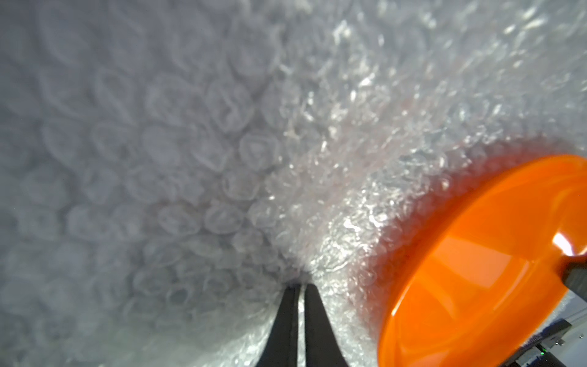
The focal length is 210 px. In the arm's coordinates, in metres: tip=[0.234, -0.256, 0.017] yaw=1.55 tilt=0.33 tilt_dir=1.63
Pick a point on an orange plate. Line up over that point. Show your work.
Orange plate: at (475, 293)
Going straight down, the gripper lands at: (293, 297)
Error right in the picture ≈ 0.128 m
Error up in the picture ≈ -0.040 m
Picture right, in the arm's axes = (cos(yaw), sin(yaw)) = (cos(1.55), sin(1.55)) = (0.021, 1.000)
Picture up, in the arm's axes = (-sin(yaw), cos(yaw)) = (-1.000, 0.021)
Move = error right × picture right + error up × picture up = 0.128 × (0.021, 1.000) + (-0.040) × (-1.000, 0.021) = (0.043, 0.127) m
Target = tip + move = (0.234, -0.256) + (0.043, 0.127) = (0.277, -0.129) m
Length of the move = √(0.043² + 0.127²) = 0.134 m
Lined up before the move (within 0.02 m)? 0.134 ≥ 0.02, so no
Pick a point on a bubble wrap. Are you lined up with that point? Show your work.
Bubble wrap: at (235, 148)
Going straight down, the gripper lands at: (293, 297)
Error right in the picture ≈ -0.018 m
Error up in the picture ≈ 0.068 m
Picture right, in the arm's axes = (cos(yaw), sin(yaw)) = (cos(1.55), sin(1.55)) = (0.021, 1.000)
Picture up, in the arm's axes = (-sin(yaw), cos(yaw)) = (-1.000, 0.021)
Move = error right × picture right + error up × picture up = -0.018 × (0.021, 1.000) + 0.068 × (-1.000, 0.021) = (-0.068, -0.017) m
Target = tip + move = (0.234, -0.256) + (-0.068, -0.017) = (0.166, -0.273) m
Length of the move = √((-0.068)² + (-0.017)²) = 0.070 m
Lined up (within 0.02 m)? 0.070 ≥ 0.02, so no
